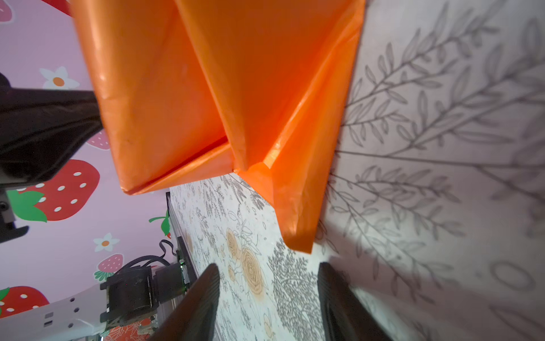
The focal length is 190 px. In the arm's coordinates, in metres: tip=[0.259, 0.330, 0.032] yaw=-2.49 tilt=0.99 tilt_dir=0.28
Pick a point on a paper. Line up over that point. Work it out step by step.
Paper: pixel (250, 74)
Where the gripper would land: (305, 258)
Gap right in the image: about 0.011 m, ignoring height (the point only appears left of the landing spot because of the viewpoint)
Gap up in the image: about 0.084 m
Image right, in the arm's axes = (cos(yaw), sin(yaw)) = (cos(-2.49), sin(-2.49)) = (-0.795, -0.606)
Image up, in the arm's axes = (-sin(yaw), cos(yaw)) = (0.606, -0.795)
Move = gap right * image right + gap up * image up = 0.011 * (-0.795, -0.606) + 0.084 * (0.606, -0.795) = (0.042, -0.073) m
Goal = tip + move = (0.259, 0.330) + (0.042, -0.073) = (0.301, 0.257) m
Length of the move = sqrt(0.042^2 + (-0.073)^2) = 0.084 m
Already lined up (within 0.02 m)? 0.084 >= 0.02, so no
